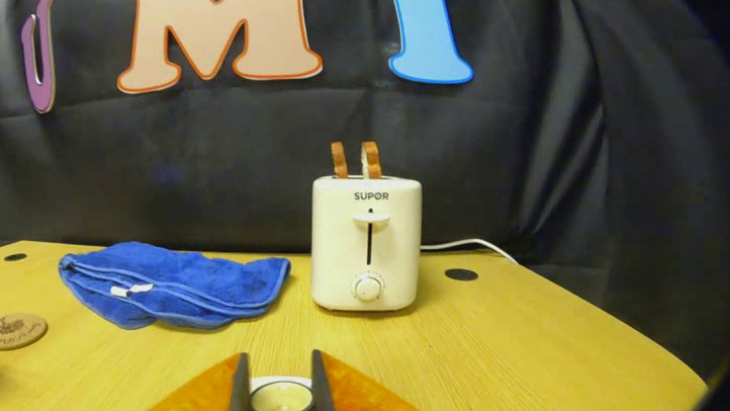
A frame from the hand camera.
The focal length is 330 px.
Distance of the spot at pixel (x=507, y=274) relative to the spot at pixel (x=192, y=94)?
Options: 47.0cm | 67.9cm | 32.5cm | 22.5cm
67.9cm
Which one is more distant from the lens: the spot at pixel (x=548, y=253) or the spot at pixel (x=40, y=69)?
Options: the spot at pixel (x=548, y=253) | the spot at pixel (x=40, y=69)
the spot at pixel (x=548, y=253)
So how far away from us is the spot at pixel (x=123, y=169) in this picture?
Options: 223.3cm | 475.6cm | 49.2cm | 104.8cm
49.2cm
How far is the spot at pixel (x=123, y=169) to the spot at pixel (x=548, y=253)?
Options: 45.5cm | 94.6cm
94.6cm
